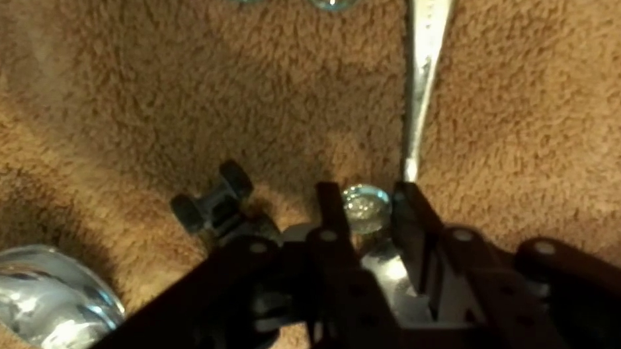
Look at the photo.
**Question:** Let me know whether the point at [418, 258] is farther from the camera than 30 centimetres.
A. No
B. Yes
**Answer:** A

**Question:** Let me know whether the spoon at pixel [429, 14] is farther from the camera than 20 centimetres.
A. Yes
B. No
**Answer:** B

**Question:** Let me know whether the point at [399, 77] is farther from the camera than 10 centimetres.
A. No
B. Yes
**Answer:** B

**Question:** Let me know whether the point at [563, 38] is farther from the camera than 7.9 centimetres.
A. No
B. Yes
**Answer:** B

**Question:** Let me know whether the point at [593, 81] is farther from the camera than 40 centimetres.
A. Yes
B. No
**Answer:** B

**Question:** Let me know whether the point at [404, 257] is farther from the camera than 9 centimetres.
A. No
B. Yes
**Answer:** B

